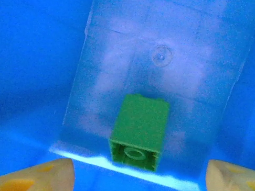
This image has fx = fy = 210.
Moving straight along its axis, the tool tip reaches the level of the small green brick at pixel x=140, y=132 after 3.9 cm.
